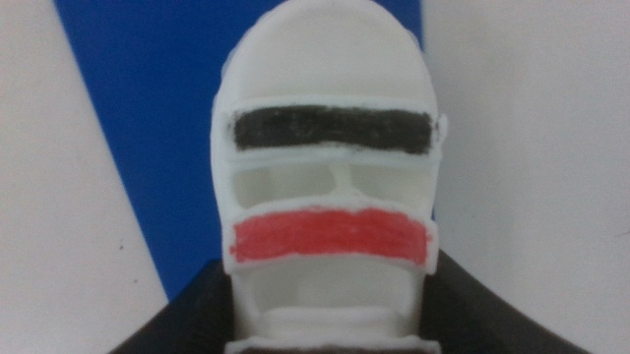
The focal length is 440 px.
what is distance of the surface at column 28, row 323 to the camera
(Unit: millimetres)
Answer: ~141 mm
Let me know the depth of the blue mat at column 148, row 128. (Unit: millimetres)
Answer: ~125 mm
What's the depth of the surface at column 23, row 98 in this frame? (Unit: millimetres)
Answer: ~117 mm
